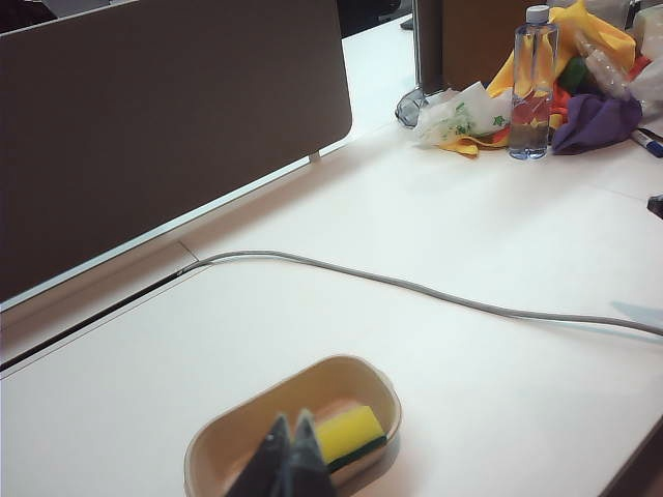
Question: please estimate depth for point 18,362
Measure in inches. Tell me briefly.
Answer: It's 23.8 in away.

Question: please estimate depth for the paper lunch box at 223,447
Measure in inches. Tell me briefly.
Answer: It's 17.0 in away.

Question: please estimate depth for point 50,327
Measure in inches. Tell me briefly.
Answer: It's 25.6 in away.

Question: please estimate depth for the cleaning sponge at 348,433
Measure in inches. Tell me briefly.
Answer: It's 15.1 in away.

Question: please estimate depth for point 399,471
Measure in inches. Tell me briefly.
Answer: It's 16.4 in away.

